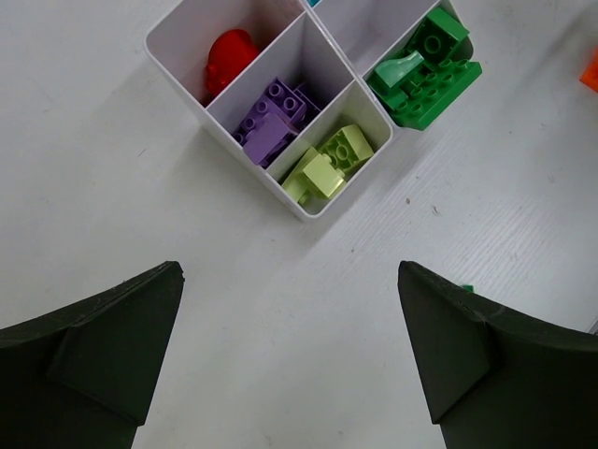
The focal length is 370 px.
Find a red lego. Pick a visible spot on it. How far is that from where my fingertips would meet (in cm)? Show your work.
Where the fingertips would meet: pixel (287, 269), depth ≈ 14.9 cm
Red lego: pixel (234, 50), depth ≈ 26.2 cm
Ahead = object depth − fingertip depth = 26.2 − 14.9 = 11.3 cm
Right of the fingertips ≈ -4.3 cm
Down from the fingertips ≈ -14.5 cm
Distance = √(ahead² + right² + down²) = √(11.3² + (-4.3)² + (-14.5)²) = 18.9 cm
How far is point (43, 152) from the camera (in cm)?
33.6
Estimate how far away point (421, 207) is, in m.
0.34
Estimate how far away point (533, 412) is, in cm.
6.5
